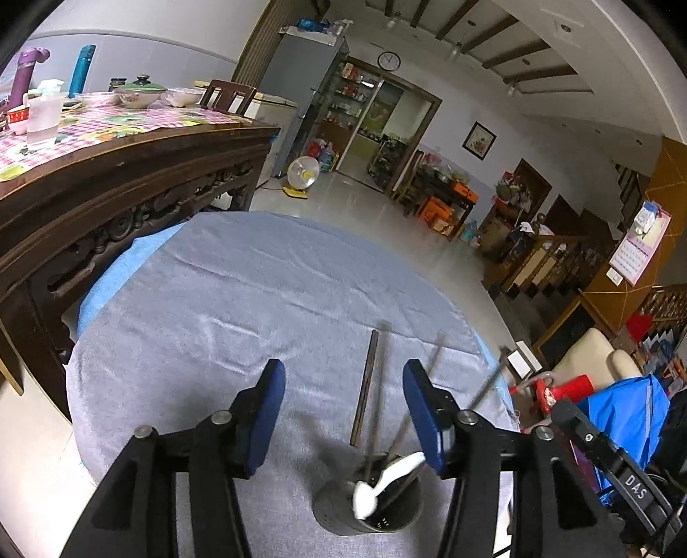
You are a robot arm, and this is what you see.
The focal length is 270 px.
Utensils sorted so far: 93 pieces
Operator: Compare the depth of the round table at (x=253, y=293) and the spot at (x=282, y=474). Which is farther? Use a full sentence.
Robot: Of the round table at (x=253, y=293) and the spot at (x=282, y=474), the more distant from the viewpoint is the round table at (x=253, y=293).
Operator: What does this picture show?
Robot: It shows a home interior seen past gripper fingers, with a grey cloth-covered table holding a dark cup of sticks and a white spoon, and a carved wooden table to the left.
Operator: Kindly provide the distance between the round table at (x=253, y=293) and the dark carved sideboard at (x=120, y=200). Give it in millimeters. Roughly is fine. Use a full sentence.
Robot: A straight line from the round table at (x=253, y=293) to the dark carved sideboard at (x=120, y=200) would be 286 mm long.
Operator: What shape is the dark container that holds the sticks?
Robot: Cylindrical
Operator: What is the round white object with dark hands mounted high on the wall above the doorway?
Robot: It is a wall clock.
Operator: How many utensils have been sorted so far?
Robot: 93 pieces
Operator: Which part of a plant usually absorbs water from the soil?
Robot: The roots usually absorb water from the soil.
